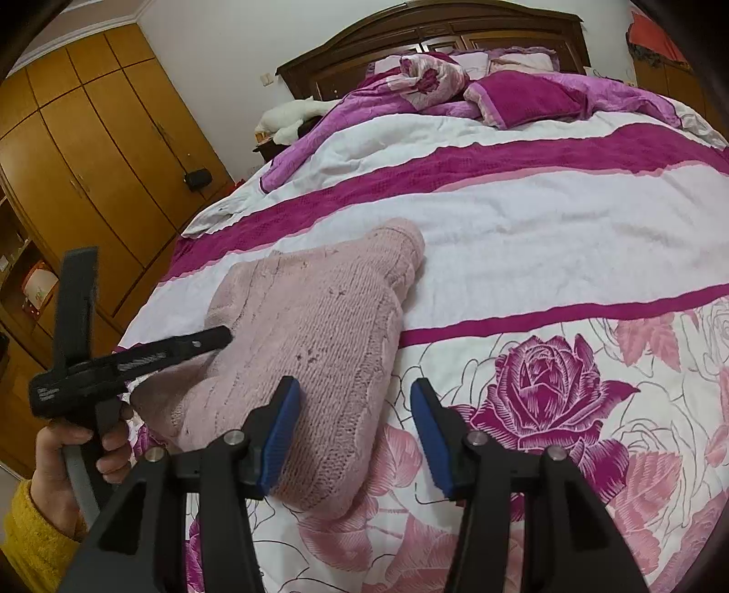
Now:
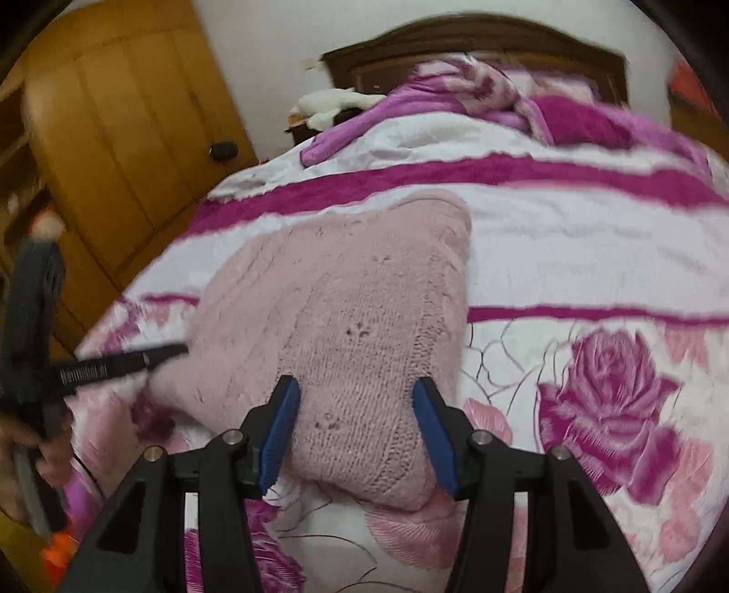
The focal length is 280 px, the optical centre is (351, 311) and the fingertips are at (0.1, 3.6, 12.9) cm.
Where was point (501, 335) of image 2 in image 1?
[423, 359]
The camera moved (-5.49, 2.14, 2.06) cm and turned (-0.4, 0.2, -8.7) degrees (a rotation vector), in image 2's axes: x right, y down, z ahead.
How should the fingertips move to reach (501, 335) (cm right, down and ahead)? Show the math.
In image 1: (423, 359)
Lens distortion: too large to triangulate
Estimated depth ≈ 15.4 cm
Right of the camera ≈ 9.2 cm
Down from the camera ≈ 1.5 cm
Offset = (right, down, depth) − fingertips = (9.2, 1.5, 15.4) − (0.1, 3.6, 12.9) = (9.1, -2.1, 2.5) cm
If I closed now, would that point be between the fingertips? no
